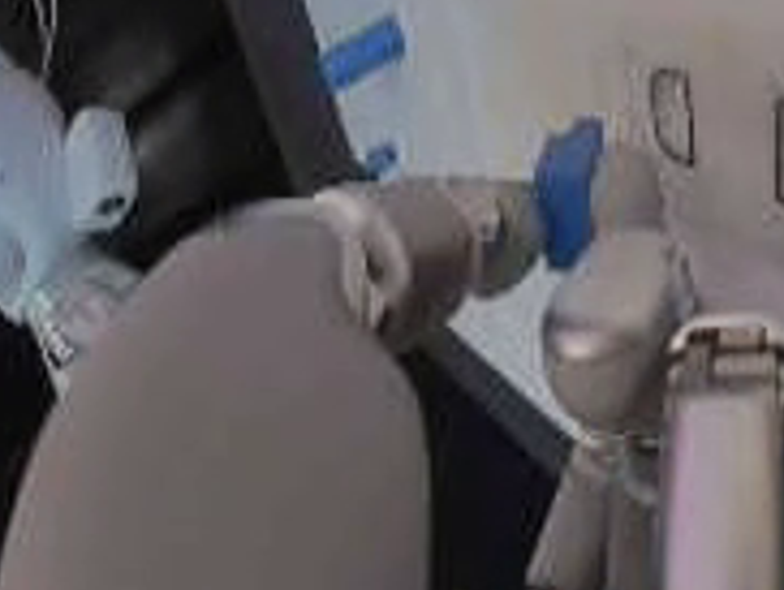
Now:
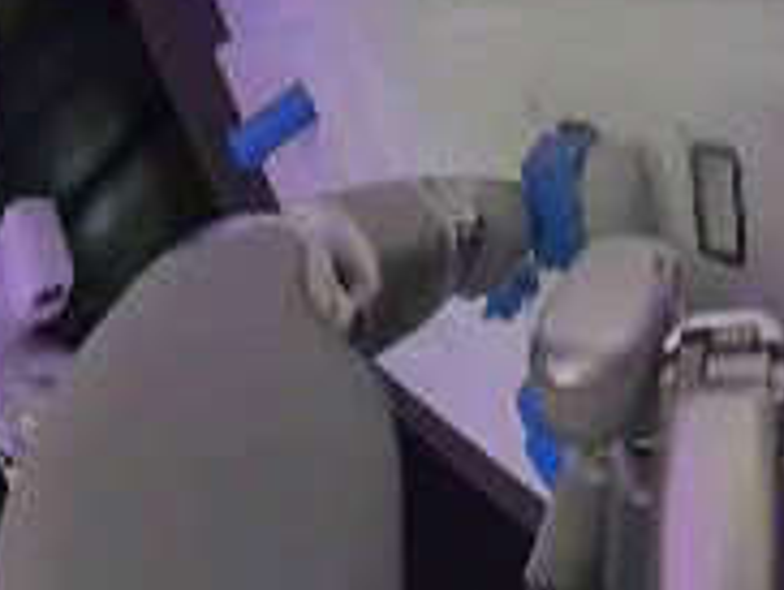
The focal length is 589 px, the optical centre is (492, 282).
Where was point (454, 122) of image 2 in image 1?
[547, 64]
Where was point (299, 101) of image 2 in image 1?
[388, 33]
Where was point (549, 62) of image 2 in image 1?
[649, 14]
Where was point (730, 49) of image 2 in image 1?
out of view
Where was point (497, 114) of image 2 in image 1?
[592, 59]
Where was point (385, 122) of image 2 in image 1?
[475, 60]
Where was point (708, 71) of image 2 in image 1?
out of view
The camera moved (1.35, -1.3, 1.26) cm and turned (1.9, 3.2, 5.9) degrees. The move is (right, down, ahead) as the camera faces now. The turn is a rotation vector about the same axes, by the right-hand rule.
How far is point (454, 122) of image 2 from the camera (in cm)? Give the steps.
Match in image 1: (547, 64)
Lens distortion: too large to triangulate
Depth by eye ≈ 17.9 cm
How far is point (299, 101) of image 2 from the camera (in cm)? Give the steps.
Match in image 1: (388, 33)
Lens distortion: too large to triangulate
Depth by eye ≈ 23.3 cm
